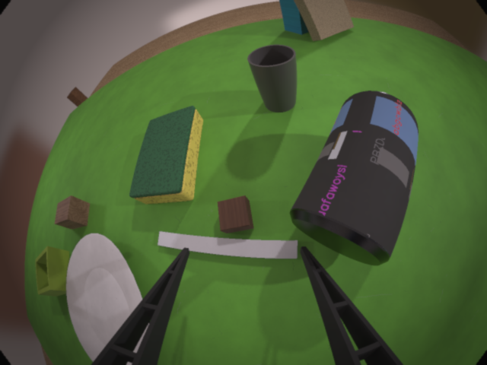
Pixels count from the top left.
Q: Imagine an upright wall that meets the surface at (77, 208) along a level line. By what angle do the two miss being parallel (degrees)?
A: 0
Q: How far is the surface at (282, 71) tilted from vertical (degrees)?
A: 1
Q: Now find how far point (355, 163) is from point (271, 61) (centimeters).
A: 15.8
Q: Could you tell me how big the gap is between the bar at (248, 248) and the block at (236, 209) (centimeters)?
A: 0.5
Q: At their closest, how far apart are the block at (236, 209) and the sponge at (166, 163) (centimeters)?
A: 3.5
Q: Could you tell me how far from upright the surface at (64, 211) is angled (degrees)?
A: 89
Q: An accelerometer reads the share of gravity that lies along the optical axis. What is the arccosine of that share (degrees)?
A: 28
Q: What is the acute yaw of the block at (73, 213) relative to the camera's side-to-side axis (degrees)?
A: 9
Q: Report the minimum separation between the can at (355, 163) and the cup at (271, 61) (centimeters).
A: 5.7
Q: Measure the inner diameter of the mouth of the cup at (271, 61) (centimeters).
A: 4.4
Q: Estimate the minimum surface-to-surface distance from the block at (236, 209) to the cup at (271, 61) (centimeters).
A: 10.6
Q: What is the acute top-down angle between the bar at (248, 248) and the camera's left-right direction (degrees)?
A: 4
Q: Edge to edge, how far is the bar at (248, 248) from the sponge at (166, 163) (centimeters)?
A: 3.3
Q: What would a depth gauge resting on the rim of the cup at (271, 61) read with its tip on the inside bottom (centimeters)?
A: 6.5
